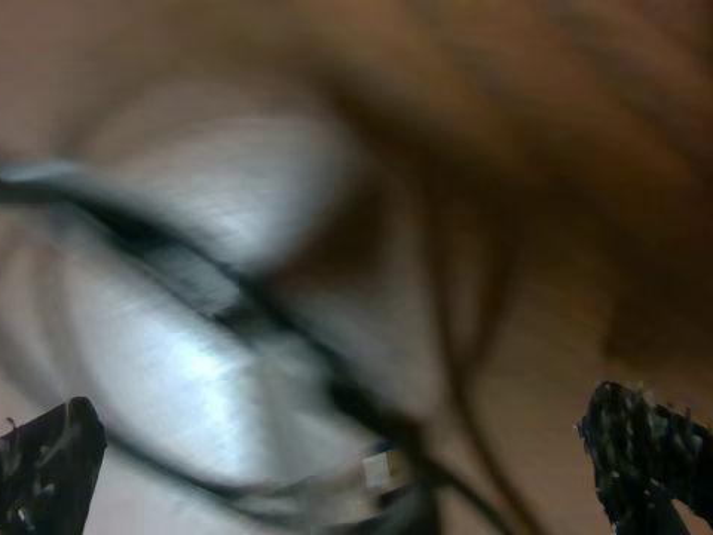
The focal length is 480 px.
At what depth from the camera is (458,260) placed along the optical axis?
0.112m

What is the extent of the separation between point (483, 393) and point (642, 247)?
0.048 meters

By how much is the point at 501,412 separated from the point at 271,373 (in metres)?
0.059

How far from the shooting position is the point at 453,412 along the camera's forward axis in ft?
0.399

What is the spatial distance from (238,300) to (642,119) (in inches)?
3.87

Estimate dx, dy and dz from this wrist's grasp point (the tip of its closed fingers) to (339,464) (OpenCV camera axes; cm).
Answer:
(0.1, 1.9, 3.6)

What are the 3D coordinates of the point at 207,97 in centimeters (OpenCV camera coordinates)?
(-3.5, -4.0, 11.0)

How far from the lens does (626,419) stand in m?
0.084

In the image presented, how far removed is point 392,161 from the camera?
0.108 m

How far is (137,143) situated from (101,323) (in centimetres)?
5.2

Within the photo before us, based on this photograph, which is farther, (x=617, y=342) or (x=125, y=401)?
(x=125, y=401)

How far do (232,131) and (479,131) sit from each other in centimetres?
5.6

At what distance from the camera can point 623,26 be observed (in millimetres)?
95

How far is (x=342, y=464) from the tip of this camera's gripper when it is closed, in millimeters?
41

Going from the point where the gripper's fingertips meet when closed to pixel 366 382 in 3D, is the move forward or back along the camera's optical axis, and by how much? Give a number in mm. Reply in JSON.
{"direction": "forward", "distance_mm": 28}

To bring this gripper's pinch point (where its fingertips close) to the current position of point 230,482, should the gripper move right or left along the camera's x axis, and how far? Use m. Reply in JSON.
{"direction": "left", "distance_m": 0.031}

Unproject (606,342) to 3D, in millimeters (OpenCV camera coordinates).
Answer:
(56, 17, 112)

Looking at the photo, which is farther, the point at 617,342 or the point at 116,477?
the point at 116,477

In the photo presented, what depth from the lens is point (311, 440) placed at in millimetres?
130

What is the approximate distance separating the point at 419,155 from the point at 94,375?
11.0 centimetres

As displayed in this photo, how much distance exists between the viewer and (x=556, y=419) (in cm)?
11.8

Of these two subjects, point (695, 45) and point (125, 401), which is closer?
point (695, 45)

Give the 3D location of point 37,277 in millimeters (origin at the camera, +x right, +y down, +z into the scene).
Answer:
(-90, 3, 130)

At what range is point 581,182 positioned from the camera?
10.4cm

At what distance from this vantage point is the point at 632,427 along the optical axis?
0.082 m
